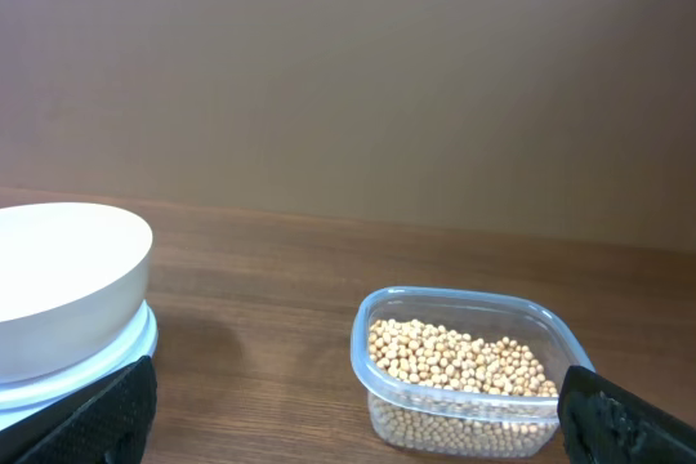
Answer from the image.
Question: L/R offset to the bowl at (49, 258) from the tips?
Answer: Just about 10.6in left.

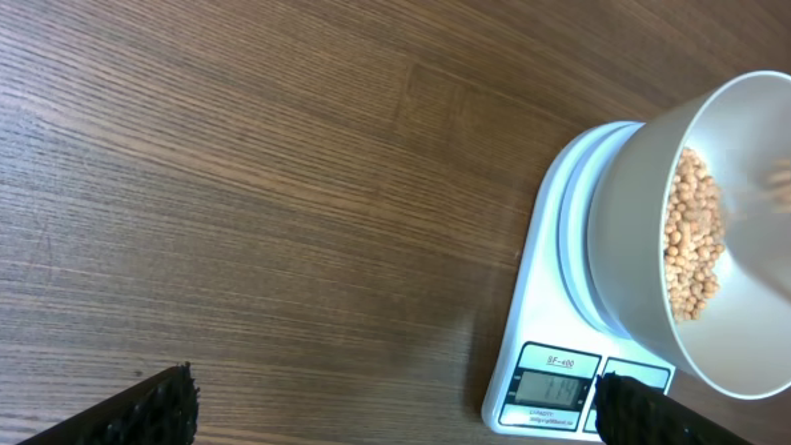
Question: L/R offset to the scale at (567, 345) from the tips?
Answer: Just about 4.0in right.

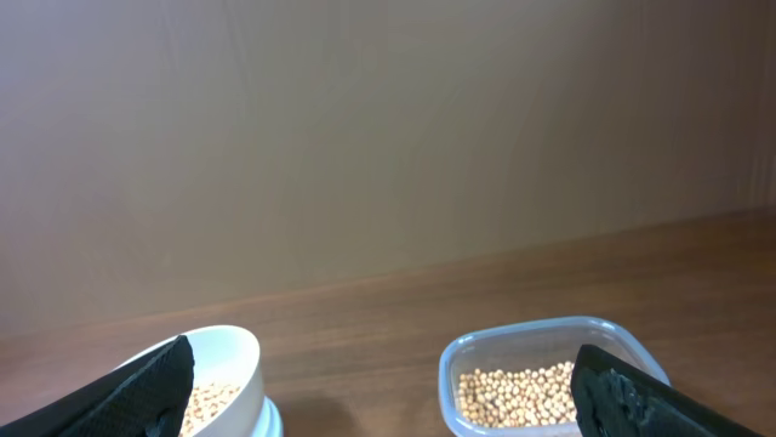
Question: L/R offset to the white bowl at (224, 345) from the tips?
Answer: Just about 6.7in left.

